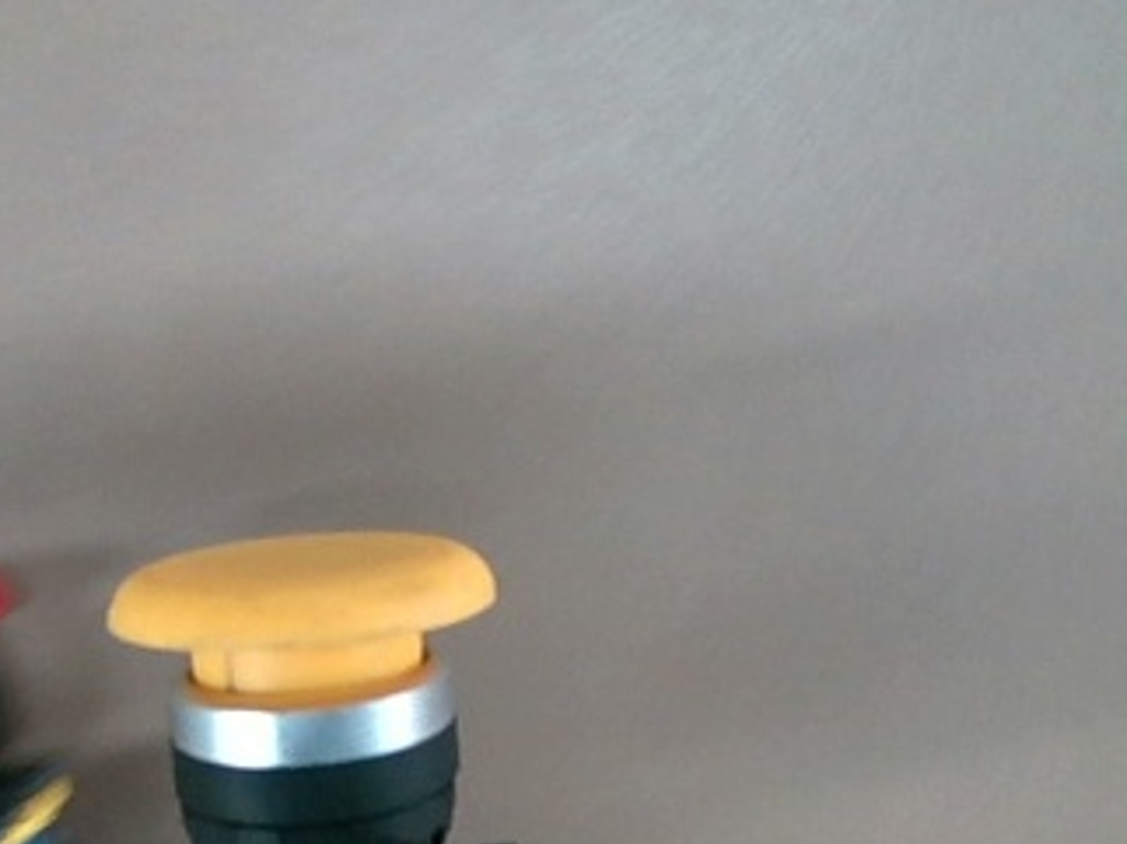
Question: What's the biggest dimension of the yellow cap located at [323, 614] (m)?
Answer: Around 0.037 meters.

